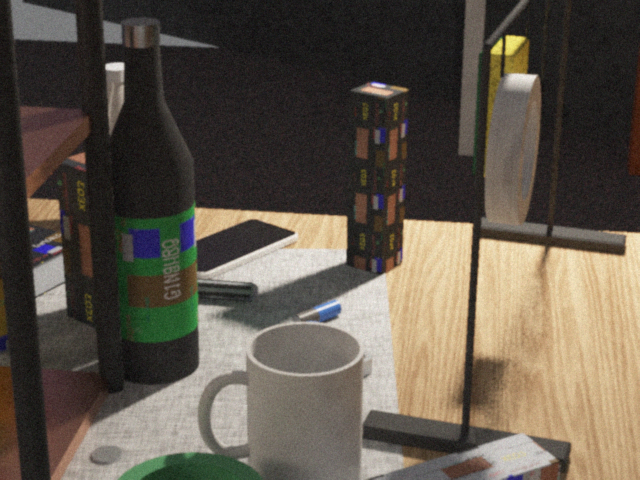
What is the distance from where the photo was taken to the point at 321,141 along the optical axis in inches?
172.61

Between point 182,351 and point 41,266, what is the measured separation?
0.230m

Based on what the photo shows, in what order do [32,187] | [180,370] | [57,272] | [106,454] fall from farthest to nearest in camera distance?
[57,272]
[180,370]
[106,454]
[32,187]

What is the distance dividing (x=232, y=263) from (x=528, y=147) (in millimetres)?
403

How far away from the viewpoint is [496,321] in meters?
1.214

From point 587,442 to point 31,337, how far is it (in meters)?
0.441

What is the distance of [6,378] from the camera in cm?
107.4

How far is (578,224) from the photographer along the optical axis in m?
3.695

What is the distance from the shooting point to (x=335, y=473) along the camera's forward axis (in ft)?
3.044

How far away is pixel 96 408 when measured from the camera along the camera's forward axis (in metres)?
1.045

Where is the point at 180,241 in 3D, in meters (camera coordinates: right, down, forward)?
(-0.114, 0.001, 1.058)

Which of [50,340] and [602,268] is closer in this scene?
[50,340]

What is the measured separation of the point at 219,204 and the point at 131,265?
109.25 inches

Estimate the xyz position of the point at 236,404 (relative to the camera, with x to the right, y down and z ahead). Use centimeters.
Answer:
(-6.9, 13.5, 106.4)

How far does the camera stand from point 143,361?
3.564ft

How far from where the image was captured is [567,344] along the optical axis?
1.171m

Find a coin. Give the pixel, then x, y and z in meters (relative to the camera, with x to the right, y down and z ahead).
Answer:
(107, 454), at (-0.162, 0.163, 0.988)

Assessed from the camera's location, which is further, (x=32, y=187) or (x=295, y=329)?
(x=295, y=329)
